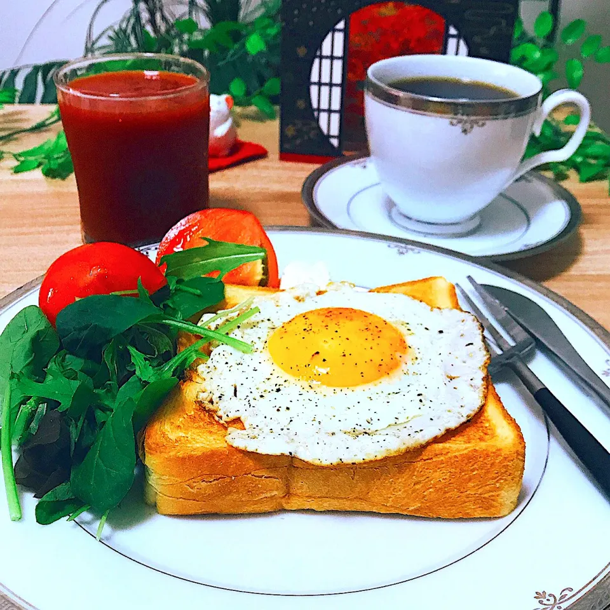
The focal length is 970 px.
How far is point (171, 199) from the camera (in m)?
0.455
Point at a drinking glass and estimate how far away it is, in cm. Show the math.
Pixel: (136, 143)
Opposite edges: (131, 53), (140, 244)
Apparent span = √((140 - 131)² + (244 - 53)²) = 191 px
Actual span ≈ 8.7 cm
Depth = focal length · actual span / apparent span = 970 · 8.7 / 191 = 44.2 cm
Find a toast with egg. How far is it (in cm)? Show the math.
Pixel: (359, 487)
Opposite edges: (143, 458), (524, 455)
Apparent span = √((524 - 143)² + (458 - 455)²) = 381 px
Actual span ≈ 12.9 cm
Depth = focal length · actual span / apparent span = 970 · 12.9 / 381 = 32.8 cm
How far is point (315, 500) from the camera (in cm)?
33.2
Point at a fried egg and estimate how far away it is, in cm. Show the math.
Pixel: (345, 375)
Opposite edges: (205, 386), (485, 363)
Apparent span = √((485 - 205)² + (386 - 363)²) = 281 px
Actual span ≈ 10.1 cm
Depth = focal length · actual span / apparent span = 970 · 10.1 / 281 = 34.9 cm
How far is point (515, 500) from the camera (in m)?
0.327
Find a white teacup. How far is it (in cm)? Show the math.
Pixel: (456, 139)
Opposite edges: (374, 160), (588, 103)
Apparent span = √((588 - 374)² + (160 - 103)²) = 221 px
Actual span ≈ 10.4 cm
Depth = focal length · actual span / apparent span = 970 · 10.4 / 221 = 45.6 cm
